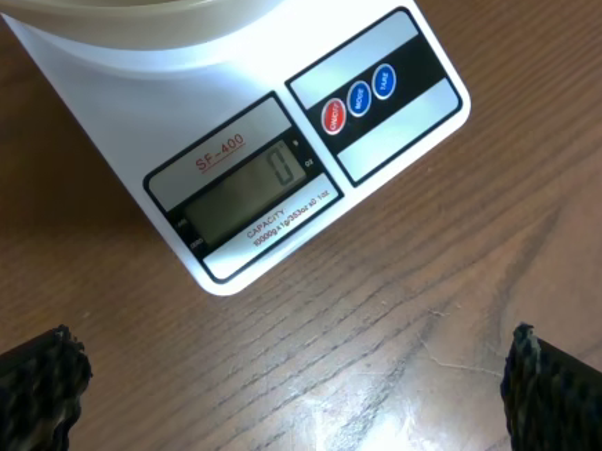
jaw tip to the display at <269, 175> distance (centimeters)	10.8
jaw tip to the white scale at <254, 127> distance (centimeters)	11.7
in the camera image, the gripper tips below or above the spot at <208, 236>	below
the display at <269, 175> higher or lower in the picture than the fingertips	higher
